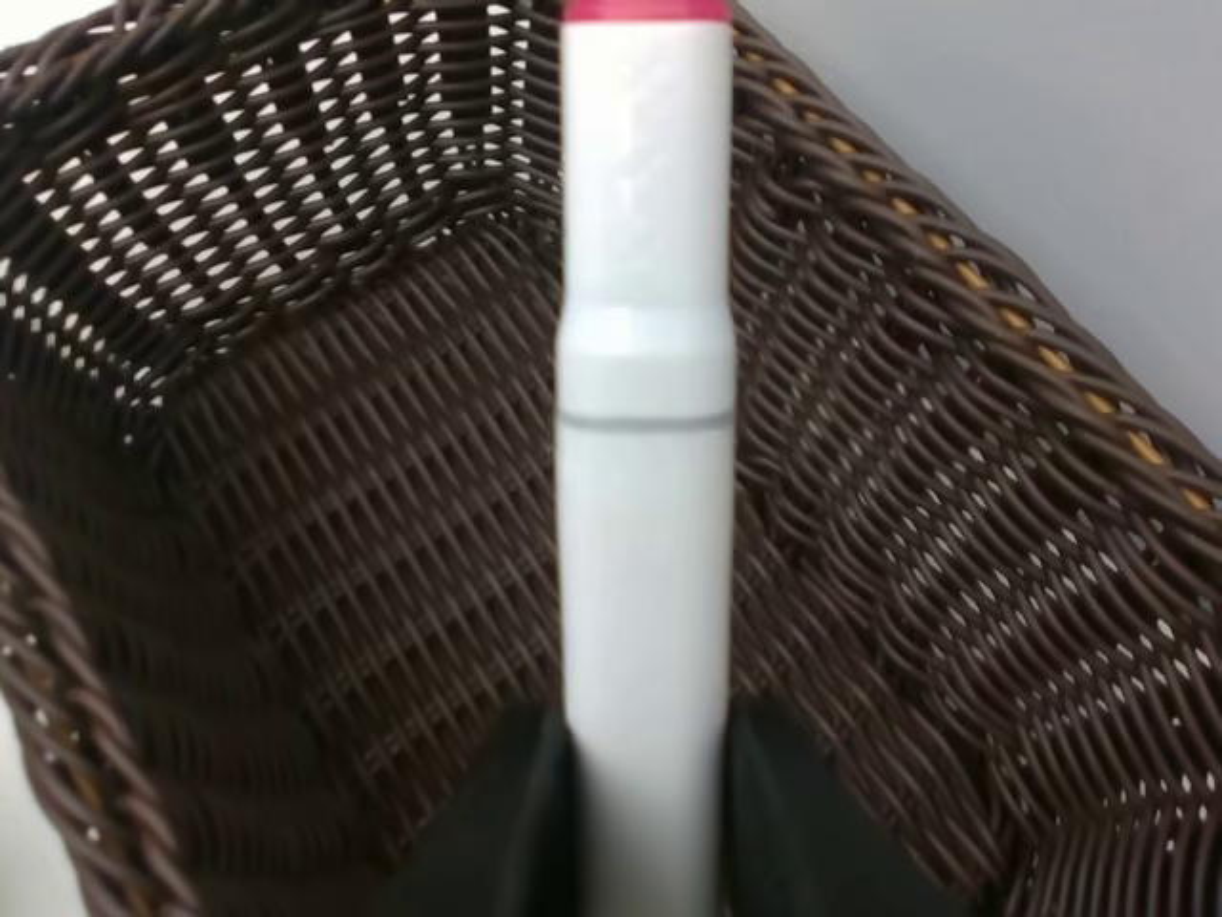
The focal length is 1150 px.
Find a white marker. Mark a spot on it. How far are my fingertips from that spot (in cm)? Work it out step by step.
Where the fingertips would meet: pixel (654, 762), depth ≈ 12.0 cm
White marker: pixel (646, 329), depth ≈ 9.4 cm
Ahead = object depth - fingertip depth = 9.4 - 12.0 = -2.6 cm
Right of the fingertips ≈ -0.2 cm
Down from the fingertips ≈ -4.2 cm
Straight-line distance = √(ahead² + right² + down²) = √((-2.6)² + (-0.2)² + (-4.2)²) = 4.9 cm
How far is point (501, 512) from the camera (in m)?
0.296
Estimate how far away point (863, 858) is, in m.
0.085
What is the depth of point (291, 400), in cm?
30.9
